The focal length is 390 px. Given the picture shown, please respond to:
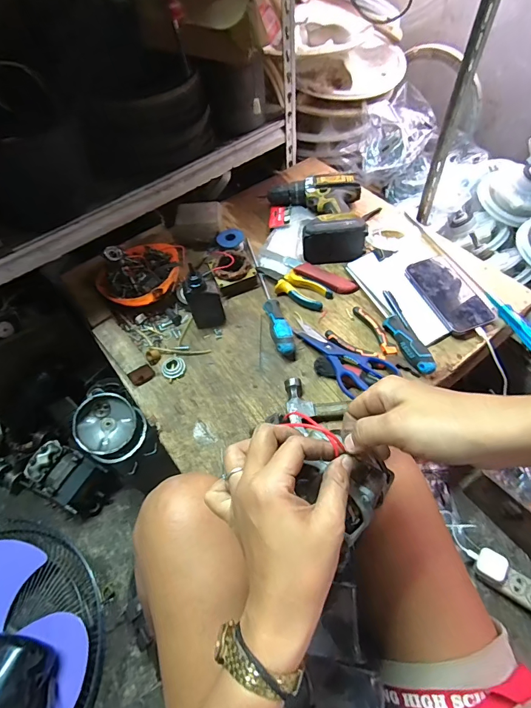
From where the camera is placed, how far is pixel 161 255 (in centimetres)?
72.3

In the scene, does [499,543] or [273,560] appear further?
[499,543]

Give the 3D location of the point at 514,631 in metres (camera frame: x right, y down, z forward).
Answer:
(0.435, 0.485, 0.681)

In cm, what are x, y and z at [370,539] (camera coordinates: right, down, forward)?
(11.3, 19.9, 41.7)

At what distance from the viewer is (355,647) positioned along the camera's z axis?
35.5 centimetres

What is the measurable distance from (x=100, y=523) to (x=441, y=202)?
3.278 ft

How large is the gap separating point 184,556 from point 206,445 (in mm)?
196

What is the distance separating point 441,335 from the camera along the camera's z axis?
631 mm

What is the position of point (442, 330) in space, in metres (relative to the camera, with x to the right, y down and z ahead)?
(0.290, -0.038, 0.633)

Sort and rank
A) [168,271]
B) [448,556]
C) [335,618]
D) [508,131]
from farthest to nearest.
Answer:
[508,131] → [168,271] → [448,556] → [335,618]

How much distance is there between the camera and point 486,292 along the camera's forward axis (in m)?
0.668

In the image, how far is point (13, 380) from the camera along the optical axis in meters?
0.830

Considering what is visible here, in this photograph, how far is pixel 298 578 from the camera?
242 millimetres

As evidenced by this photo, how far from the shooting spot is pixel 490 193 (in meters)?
0.844

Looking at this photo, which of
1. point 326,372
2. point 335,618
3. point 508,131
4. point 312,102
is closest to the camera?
point 335,618

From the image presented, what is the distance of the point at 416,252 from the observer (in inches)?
28.54

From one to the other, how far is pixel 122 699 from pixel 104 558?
23.3 centimetres

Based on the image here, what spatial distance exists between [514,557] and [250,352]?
64.0 cm

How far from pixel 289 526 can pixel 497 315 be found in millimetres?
579

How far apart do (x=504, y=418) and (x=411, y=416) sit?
5.0 cm

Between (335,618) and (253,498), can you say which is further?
(335,618)

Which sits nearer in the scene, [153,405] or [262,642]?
[262,642]

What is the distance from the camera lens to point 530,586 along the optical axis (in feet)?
2.233
